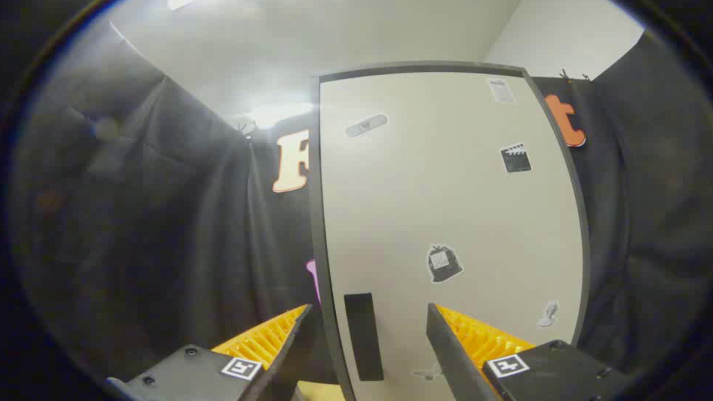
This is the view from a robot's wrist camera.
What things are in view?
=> Pale panel with stickers, dark curtains, colourful letters, gripper fingers.
How much farther away does the spot at (219, 269) sit than the spot at (346, 293)?
=> around 0.484 m
What's the distance from my viewpoint to the spot at (392, 113)?
=> around 0.304 m
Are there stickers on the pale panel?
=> Yes, several.
For this image, determine the depth of the point at pixel (445, 216).
=> around 0.260 m
Camera distance of the spot at (180, 188)?
=> around 0.651 m
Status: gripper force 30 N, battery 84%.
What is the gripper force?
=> 30 N
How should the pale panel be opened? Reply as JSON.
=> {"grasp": "dark strip near the lower left edge", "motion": "pull gently", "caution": "stop if it resists"}
